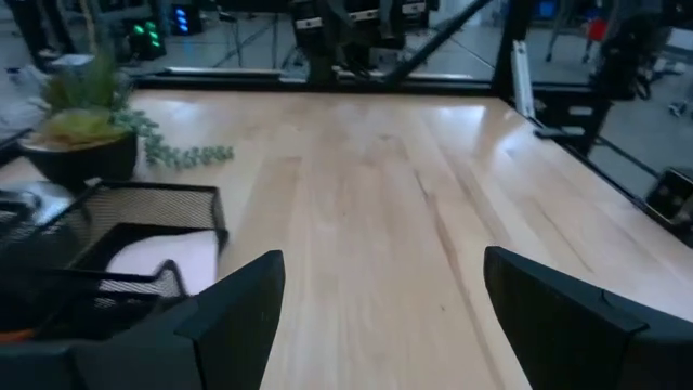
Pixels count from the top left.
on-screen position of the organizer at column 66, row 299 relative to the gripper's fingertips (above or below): below
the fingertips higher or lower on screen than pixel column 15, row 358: higher
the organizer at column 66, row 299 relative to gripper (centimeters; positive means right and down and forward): (-17.7, 7.0, 7.4)
